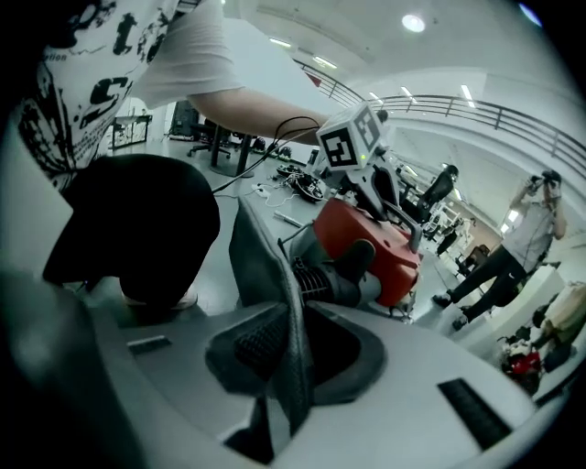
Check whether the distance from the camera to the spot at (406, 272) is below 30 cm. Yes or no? yes
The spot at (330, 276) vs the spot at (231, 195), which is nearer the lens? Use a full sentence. Of the spot at (330, 276) and the spot at (231, 195), the lower depth value goes to the spot at (330, 276).
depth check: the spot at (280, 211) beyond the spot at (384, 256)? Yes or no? yes
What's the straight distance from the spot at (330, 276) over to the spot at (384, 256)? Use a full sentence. The estimated distance from the spot at (384, 256) to the spot at (330, 276) is 7 cm.
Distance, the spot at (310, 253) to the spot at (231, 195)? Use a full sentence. Going straight from the spot at (310, 253) to the spot at (231, 195) covers 104 cm.
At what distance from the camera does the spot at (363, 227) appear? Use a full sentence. The depth of the spot at (363, 227) is 17 cm.
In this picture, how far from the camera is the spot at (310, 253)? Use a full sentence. The camera is separated from the spot at (310, 253) by 24 cm.
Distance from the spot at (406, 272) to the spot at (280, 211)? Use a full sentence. The vector from the spot at (280, 211) to the spot at (406, 272) has a length of 104 cm.
